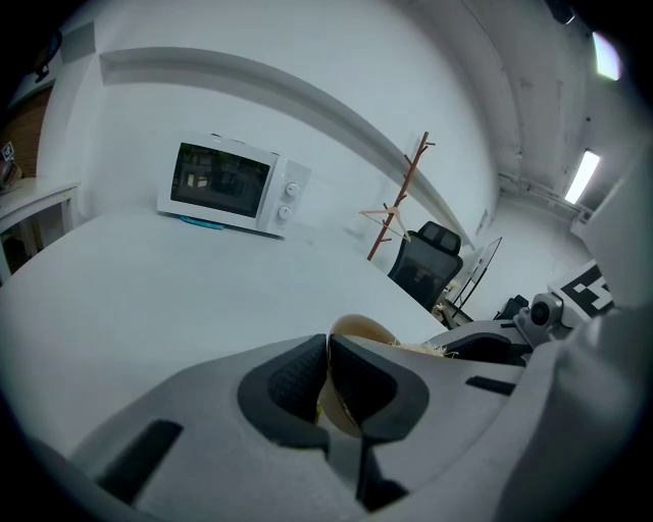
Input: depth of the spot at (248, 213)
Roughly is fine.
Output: 42cm
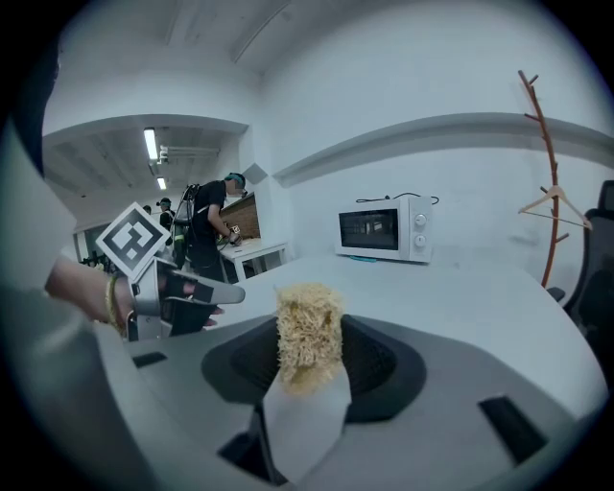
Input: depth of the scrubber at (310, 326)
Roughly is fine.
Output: 9cm
